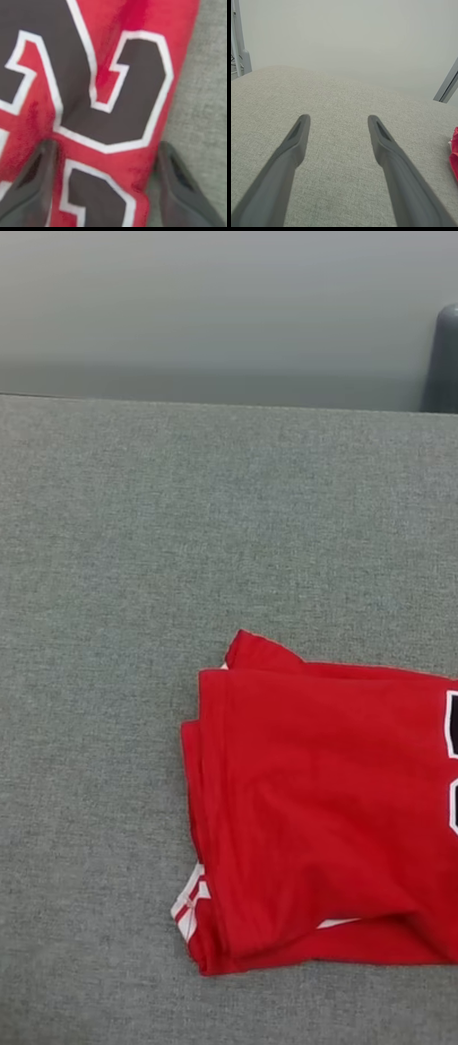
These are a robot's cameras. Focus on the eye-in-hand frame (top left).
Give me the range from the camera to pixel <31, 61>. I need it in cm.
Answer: Roughly 9.4 cm.
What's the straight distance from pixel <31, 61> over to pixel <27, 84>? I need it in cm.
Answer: Roughly 0.8 cm.
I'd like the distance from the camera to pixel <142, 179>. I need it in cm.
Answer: Roughly 9.1 cm.
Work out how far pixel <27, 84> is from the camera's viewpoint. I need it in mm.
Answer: Roughly 92 mm.
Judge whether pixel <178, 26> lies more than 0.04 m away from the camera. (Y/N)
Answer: Y.
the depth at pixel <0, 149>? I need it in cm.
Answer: Roughly 8.8 cm.
